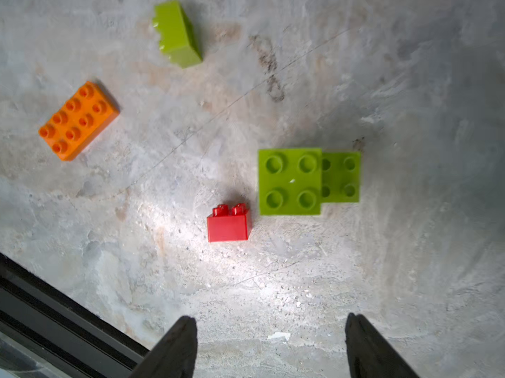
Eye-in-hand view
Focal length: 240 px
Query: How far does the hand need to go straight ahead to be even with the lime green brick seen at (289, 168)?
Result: 2.9 inches.
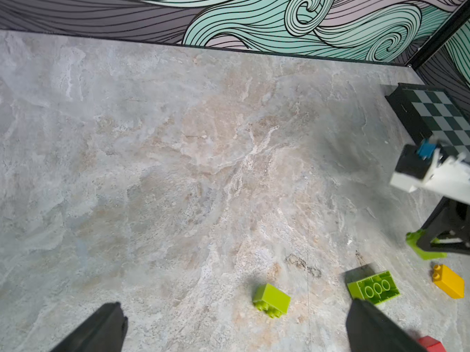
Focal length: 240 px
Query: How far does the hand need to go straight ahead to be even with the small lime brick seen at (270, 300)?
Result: 4.6 inches.
